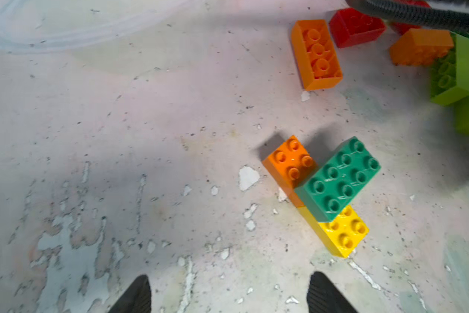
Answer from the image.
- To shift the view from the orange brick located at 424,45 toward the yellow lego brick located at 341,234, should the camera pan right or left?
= left
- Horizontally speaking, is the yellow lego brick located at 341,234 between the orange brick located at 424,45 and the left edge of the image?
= yes
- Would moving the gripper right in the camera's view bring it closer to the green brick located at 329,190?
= yes
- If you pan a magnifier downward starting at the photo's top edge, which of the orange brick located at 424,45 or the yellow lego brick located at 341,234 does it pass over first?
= the orange brick
